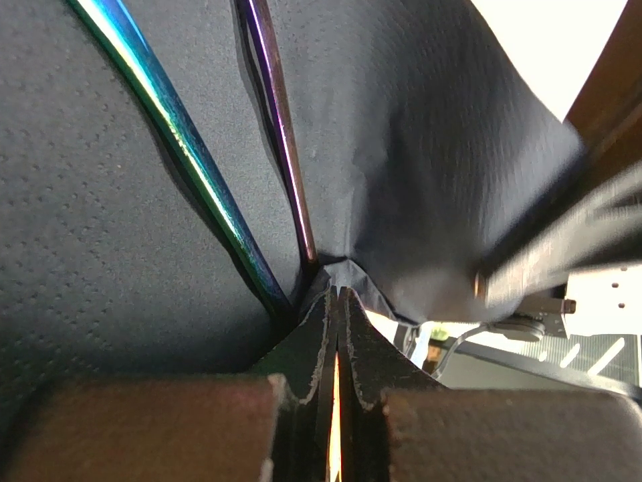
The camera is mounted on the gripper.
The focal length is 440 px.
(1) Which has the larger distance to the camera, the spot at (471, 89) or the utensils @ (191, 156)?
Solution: The spot at (471, 89)
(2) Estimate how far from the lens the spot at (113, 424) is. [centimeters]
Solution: 3.1 centimeters
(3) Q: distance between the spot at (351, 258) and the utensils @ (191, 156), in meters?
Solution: 0.105 meters
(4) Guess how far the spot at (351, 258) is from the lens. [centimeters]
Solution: 17.0 centimeters
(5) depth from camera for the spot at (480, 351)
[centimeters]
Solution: 419.7 centimeters
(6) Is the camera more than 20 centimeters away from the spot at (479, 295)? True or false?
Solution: False
